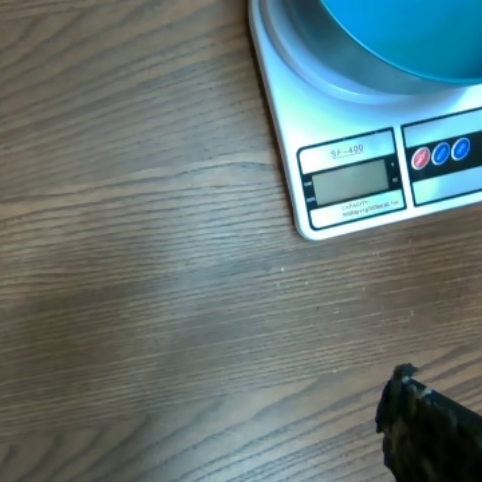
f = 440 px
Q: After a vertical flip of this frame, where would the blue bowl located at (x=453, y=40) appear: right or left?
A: right
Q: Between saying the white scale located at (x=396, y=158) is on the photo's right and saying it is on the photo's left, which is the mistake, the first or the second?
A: the second
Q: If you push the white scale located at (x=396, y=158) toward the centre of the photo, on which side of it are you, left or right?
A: right
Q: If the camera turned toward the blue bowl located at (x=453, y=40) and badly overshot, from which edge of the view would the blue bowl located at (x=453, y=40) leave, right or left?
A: left
